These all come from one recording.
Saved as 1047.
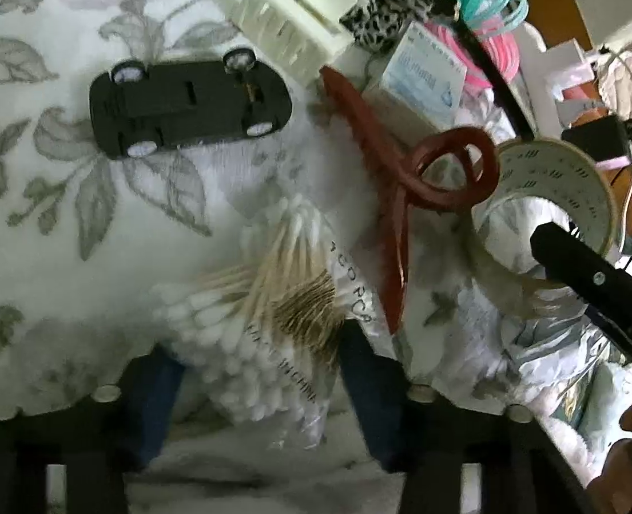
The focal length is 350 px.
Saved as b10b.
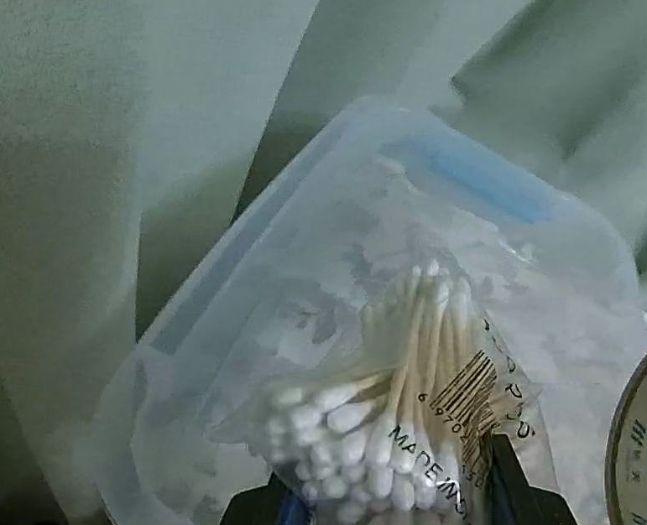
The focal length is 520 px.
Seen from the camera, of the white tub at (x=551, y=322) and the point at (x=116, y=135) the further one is the white tub at (x=551, y=322).
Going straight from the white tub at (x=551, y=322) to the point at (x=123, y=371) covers 44.9 centimeters.
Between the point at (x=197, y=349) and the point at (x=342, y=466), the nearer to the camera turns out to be the point at (x=342, y=466).
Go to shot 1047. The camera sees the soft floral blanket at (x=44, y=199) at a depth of 9.8 centimeters.
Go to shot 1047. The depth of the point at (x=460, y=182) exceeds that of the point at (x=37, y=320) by 10.5 centimeters.
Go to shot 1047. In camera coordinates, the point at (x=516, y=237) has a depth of 22.6 centimeters.
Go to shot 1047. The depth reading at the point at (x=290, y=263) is 11.9 centimeters.
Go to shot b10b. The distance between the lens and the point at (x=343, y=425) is 9.7 centimeters.
